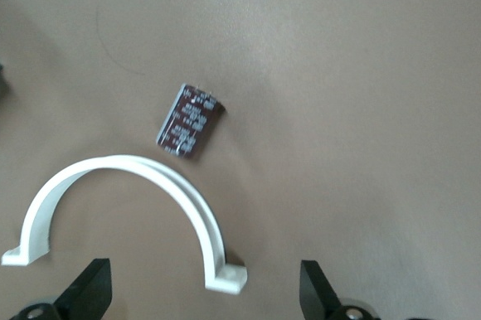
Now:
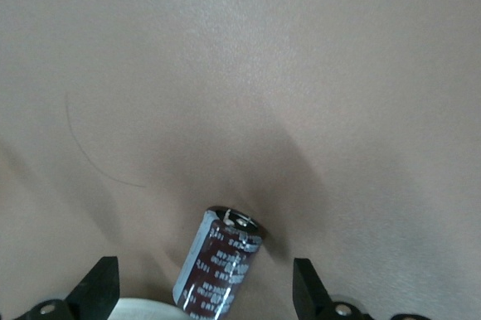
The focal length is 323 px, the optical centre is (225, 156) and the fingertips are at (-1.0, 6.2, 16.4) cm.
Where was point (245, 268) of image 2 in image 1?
[203, 119]
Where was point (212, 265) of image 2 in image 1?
[182, 113]
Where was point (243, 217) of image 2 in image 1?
[208, 93]
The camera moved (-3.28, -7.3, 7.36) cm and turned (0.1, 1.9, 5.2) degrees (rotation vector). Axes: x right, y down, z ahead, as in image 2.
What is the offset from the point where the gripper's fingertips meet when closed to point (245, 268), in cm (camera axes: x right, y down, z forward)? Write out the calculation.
Match in image 1: (203, 119)
Lens distortion: small
With the camera's turn undone = (203, 119) rotated by (-0.1, -1.9, -5.2) degrees = (189, 122)
Parallax in y = 122 - 268 = -146 px
Pixels from centre = 122 - 156 = -34 px
Depth = (focal length * move down - pixels from centre * move ahead) / parallax = (323 * (-7.3) - (-34) * 7.36) / (-146) = (-2357.9 - (-250.24)) / (-146) = -2107.66 / (-146) = 14.4 cm
Right of the camera = (x - centre x) * depth / focal length = (245 - 225) * 14.4 / 323 = 0.9 cm
Down from the camera = (y - centre y) * depth / focal length = (268 - 156) * 14.4 / 323 = 5.0 cm
Offset = (right, down, depth) - fingertips = (0.9, 5.0, 14.4) - (-1.0, 6.2, 16.4) = (1.9, -1.2, -2.0) cm
Is that point where the fingertips would close? maybe
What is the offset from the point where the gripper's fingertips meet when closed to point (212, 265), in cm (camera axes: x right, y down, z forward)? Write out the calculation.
Match in image 1: (182, 113)
Lens distortion: small
With the camera's turn undone = (182, 113) rotated by (-0.1, -1.9, -5.2) degrees = (167, 118)
Parallax in y = 118 - 265 = -147 px
Pixels from centre = 118 - 156 = -38 px
Depth = (focal length * move down - pixels from centre * move ahead) / parallax = (323 * (-7.3) - (-38) * 7.36) / (-147) = (-2357.9 - (-279.68)) / (-147) = -2078.22 / (-147) = 14.1 cm
Right of the camera = (x - centre x) * depth / focal length = (212 - 225) * 14.1 / 323 = -0.6 cm
Down from the camera = (y - centre y) * depth / focal length = (265 - 156) * 14.1 / 323 = 4.8 cm
Offset = (right, down, depth) - fingertips = (-0.6, 4.8, 14.1) - (-1.0, 6.2, 16.4) = (0.4, -1.4, -2.3) cm
Is that point where the fingertips would close? maybe
